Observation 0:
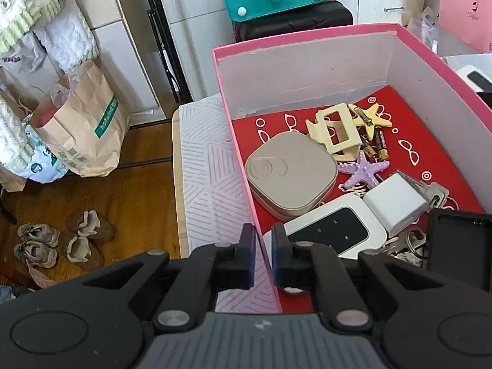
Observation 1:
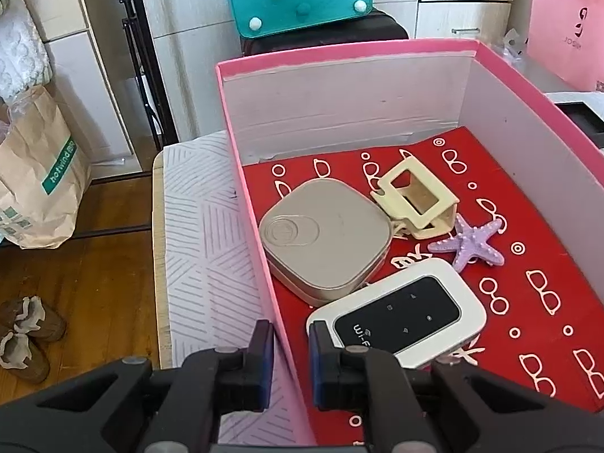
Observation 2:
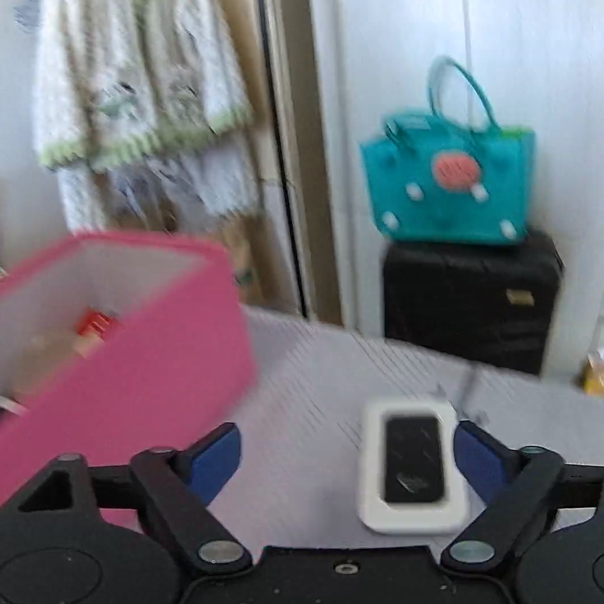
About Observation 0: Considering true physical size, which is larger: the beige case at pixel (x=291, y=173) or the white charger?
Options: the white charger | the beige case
the beige case
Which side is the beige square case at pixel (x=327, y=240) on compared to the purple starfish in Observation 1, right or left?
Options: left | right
left
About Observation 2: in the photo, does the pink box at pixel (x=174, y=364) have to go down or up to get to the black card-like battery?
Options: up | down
down
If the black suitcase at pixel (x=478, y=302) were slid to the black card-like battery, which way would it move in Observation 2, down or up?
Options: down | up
down
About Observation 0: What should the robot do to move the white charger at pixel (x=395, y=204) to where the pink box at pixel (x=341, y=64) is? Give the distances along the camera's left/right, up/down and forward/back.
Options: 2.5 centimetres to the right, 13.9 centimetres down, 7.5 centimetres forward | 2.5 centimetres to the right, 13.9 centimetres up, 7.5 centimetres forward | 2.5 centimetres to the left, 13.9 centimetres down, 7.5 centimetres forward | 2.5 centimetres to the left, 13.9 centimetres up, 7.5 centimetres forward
2.5 centimetres to the left, 13.9 centimetres up, 7.5 centimetres forward
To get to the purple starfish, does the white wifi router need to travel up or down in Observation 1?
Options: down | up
up
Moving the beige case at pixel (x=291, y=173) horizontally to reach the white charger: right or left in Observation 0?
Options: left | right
right
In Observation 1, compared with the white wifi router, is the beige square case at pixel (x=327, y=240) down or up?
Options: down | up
up
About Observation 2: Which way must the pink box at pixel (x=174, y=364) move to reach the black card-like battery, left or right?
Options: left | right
right
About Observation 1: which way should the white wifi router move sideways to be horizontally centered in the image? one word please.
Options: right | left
left
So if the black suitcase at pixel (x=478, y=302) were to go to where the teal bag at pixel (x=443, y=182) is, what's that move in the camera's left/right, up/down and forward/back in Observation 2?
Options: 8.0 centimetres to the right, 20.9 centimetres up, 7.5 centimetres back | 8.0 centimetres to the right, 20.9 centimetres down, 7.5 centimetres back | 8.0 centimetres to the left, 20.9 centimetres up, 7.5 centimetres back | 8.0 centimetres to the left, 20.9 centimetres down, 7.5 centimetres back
8.0 centimetres to the left, 20.9 centimetres up, 7.5 centimetres back
